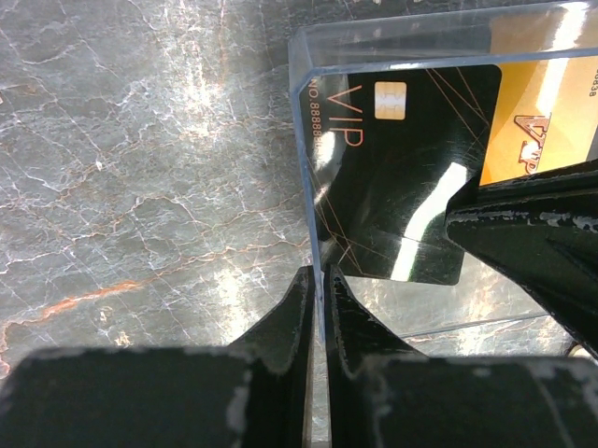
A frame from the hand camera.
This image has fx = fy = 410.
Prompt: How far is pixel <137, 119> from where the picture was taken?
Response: Close to 6.1 inches.

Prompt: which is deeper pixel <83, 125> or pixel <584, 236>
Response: Looks like pixel <83, 125>.

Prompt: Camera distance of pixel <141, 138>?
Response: About 6.3 inches.

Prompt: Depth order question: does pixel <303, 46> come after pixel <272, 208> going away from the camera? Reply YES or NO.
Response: NO

